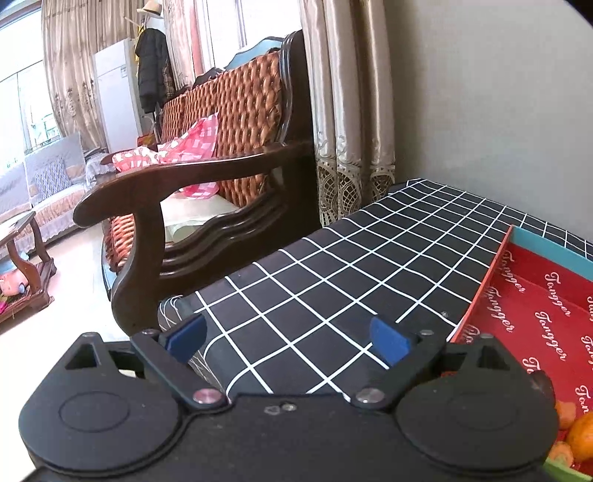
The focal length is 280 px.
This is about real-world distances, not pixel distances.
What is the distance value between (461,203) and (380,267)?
0.268 m

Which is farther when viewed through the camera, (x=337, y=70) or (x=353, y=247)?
(x=337, y=70)

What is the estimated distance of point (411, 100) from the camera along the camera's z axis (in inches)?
20.33

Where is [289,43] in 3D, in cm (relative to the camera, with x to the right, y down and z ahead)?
(-0.5, -54.2, 56.9)

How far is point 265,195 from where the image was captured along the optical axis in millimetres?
734

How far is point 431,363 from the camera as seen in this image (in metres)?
0.073

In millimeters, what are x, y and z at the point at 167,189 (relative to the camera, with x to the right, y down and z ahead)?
(-244, -123, 498)

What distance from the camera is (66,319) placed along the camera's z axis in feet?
3.612

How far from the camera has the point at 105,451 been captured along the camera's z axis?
34 millimetres

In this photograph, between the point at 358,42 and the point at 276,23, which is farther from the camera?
the point at 276,23

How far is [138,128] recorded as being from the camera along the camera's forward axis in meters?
2.218

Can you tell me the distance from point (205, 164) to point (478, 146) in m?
0.562

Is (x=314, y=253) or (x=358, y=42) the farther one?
(x=358, y=42)

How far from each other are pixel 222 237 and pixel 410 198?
0.444 metres

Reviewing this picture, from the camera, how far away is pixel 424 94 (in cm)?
48.4

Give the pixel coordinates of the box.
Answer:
(537, 296)

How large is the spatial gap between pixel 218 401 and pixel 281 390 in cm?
14.5

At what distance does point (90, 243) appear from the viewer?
1.829 metres
